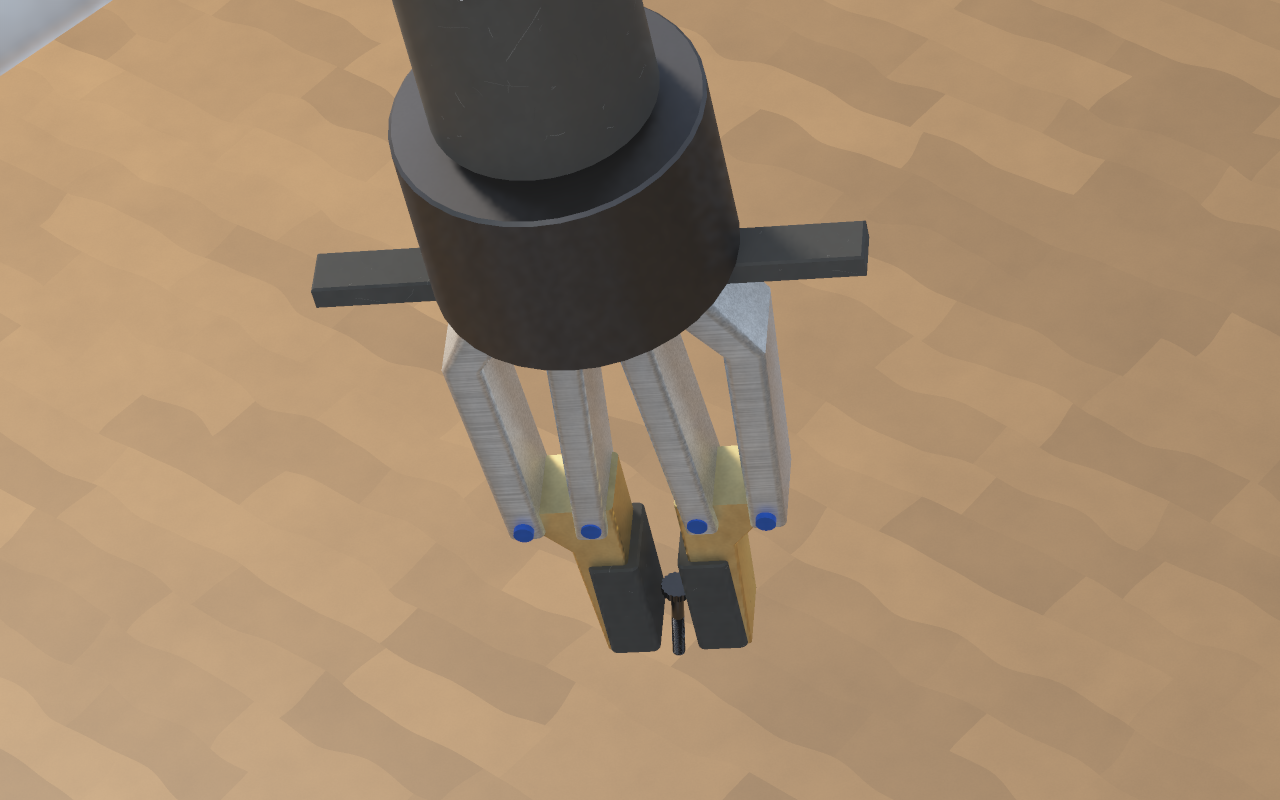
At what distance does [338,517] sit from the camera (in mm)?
2169

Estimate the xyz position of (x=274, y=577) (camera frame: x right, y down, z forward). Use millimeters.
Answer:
(-177, 86, 2146)

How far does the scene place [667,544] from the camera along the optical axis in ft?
6.961

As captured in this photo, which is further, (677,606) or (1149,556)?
(1149,556)

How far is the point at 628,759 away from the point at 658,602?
103.6 cm

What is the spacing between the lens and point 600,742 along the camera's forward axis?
2037 mm

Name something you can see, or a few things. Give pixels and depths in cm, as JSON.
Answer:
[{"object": "bolt", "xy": [677, 598], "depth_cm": 99.2}]

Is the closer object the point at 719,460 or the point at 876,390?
the point at 719,460

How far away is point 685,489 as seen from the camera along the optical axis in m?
0.950

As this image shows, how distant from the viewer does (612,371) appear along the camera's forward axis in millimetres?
2214

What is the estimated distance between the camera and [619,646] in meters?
0.996

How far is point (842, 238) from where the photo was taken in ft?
2.963

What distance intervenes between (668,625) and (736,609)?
1101 millimetres

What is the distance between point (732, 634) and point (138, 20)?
5.057 ft

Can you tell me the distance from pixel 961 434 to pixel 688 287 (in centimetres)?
126.7

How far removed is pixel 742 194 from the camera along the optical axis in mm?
2295

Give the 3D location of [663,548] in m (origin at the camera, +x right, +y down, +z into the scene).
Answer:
(0.011, 0.071, 2.120)

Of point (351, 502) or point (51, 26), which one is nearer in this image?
point (51, 26)
